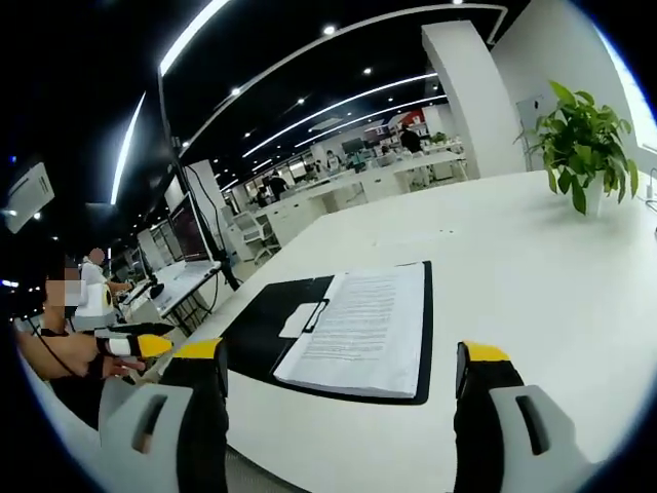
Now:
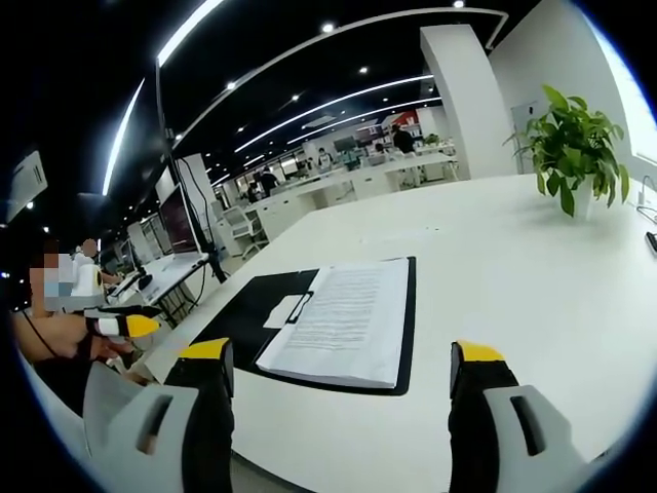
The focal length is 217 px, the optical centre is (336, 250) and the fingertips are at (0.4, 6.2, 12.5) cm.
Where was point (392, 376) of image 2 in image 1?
[412, 386]
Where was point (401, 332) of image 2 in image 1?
[420, 340]
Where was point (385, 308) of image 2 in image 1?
[403, 316]
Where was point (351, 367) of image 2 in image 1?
[370, 377]
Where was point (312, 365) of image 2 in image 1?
[331, 375]
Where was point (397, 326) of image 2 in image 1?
[415, 334]
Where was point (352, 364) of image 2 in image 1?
[371, 374]
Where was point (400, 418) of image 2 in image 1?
[418, 427]
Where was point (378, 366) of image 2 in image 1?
[398, 376]
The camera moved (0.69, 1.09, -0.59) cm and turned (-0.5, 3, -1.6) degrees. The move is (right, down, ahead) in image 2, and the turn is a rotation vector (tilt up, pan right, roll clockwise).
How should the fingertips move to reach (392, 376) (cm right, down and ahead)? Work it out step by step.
Same point in image 1: (412, 386)
Lens distortion: too large to triangulate
Estimated depth ~ 21.9 cm
Right of the camera ~ 6.5 cm
Down from the camera ~ 14.8 cm
Offset = (right, down, depth) - fingertips = (6.5, 14.8, 21.9) - (0.4, 6.2, 12.5) = (6.1, 8.6, 9.4) cm
Between the fingers? no
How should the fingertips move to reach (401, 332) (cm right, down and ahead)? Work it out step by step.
Same point in image 1: (420, 340)
Lens distortion: too large to triangulate
Estimated depth ~ 28.0 cm
Right of the camera ~ 9.1 cm
Down from the camera ~ 11.4 cm
Offset = (right, down, depth) - fingertips = (9.1, 11.4, 28.0) - (0.4, 6.2, 12.5) = (8.7, 5.2, 15.5) cm
Between the fingers? no
